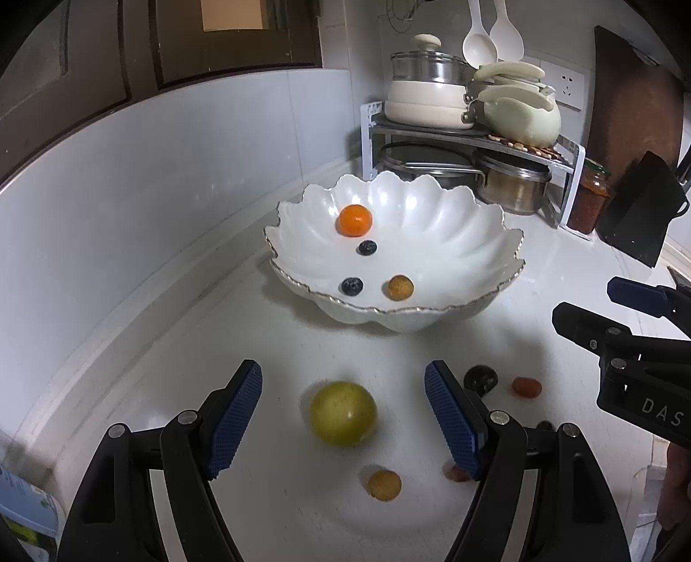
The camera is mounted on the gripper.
estimated depth of the orange fruit located at (355, 219): 34.4 centimetres
depth of the small tan fruit located at (399, 287): 25.7 centimetres
Euclidean the small tan fruit located at (399, 287)–the white scalloped bowl located at (456, 254): 11.7 centimetres
direct distance the orange fruit located at (355, 219)–the yellow-green fruit located at (343, 412): 24.8 centimetres
d(the point at (469, 415), the point at (531, 257)): 35.4 centimetres
